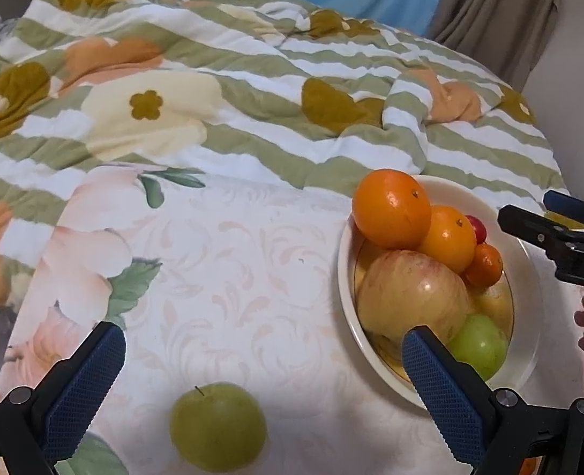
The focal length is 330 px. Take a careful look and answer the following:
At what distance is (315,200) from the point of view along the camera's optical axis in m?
0.30

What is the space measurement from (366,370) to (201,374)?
0.373 ft

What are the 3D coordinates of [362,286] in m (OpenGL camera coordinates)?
(0.045, -0.031, -0.206)

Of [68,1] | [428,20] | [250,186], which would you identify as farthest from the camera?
[428,20]

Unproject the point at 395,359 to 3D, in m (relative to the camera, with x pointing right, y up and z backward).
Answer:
(0.073, -0.085, -0.213)

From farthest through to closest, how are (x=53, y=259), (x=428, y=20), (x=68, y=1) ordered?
(x=428, y=20) > (x=68, y=1) > (x=53, y=259)

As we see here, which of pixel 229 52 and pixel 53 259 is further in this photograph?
pixel 229 52

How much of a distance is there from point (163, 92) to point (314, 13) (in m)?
0.63

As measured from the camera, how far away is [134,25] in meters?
0.58

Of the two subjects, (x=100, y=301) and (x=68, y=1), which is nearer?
(x=100, y=301)

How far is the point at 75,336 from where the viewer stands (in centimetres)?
19.3

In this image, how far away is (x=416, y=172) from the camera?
53.8 centimetres

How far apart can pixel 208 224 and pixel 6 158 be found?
22.76 inches

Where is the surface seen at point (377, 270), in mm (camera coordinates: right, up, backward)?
(52, -20, -195)

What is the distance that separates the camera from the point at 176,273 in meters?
0.23

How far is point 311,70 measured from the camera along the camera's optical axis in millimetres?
737

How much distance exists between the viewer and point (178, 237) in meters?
0.25

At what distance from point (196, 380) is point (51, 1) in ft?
3.37

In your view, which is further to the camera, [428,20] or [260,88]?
[428,20]

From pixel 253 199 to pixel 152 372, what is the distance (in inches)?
6.38

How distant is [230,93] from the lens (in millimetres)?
585

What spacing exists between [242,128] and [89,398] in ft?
1.87

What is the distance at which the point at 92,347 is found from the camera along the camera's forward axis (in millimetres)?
82
